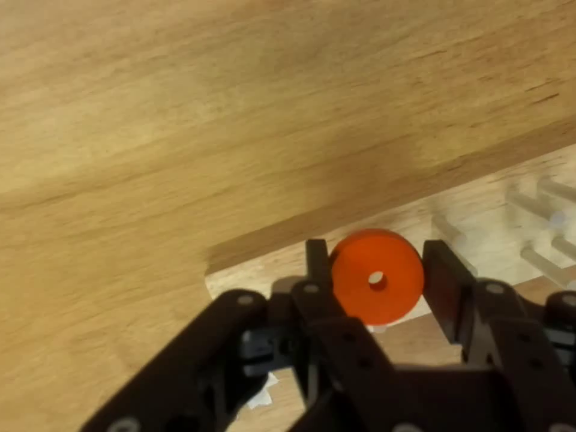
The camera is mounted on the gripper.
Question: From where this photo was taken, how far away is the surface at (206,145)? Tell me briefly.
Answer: Looks like 7.8 in.

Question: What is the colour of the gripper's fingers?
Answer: Black

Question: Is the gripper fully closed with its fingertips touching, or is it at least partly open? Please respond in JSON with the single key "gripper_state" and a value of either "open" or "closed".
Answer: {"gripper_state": "open"}

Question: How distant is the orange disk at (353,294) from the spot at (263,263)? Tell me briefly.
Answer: About 2.0 in apart.

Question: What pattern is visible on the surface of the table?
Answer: Wood grain

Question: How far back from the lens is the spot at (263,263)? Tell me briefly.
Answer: 7.8 in, roughly.

